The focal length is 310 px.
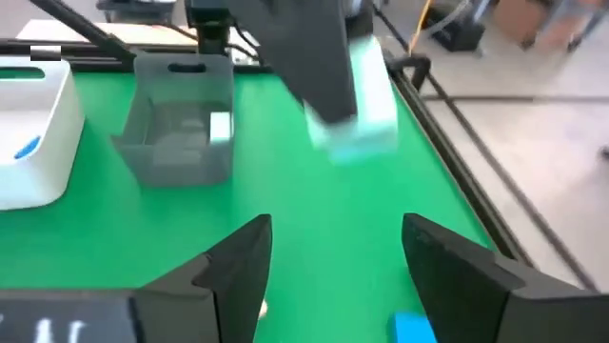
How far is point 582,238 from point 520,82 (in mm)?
1525

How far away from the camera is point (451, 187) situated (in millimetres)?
464

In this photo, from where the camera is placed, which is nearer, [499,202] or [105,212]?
[105,212]

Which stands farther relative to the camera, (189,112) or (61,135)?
(189,112)

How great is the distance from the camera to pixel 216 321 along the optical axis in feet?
0.191

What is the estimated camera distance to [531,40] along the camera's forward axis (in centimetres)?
289.6

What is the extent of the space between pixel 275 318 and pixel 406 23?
10.700 feet

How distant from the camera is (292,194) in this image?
1.356ft

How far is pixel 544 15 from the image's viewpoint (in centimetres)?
275.8

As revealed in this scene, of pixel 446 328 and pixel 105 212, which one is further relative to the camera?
pixel 105 212

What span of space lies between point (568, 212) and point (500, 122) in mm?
751

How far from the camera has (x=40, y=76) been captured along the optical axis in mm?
415

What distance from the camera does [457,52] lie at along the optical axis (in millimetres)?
2738

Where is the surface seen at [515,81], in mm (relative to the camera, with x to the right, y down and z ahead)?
(1749, -770, 2540)

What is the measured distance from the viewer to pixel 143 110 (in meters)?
0.434

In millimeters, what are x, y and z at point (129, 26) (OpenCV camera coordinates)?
(-362, -303, 626)

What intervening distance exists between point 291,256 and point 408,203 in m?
0.186

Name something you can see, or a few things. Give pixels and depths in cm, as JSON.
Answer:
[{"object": "cube", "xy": [377, 95], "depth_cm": 10.0}]
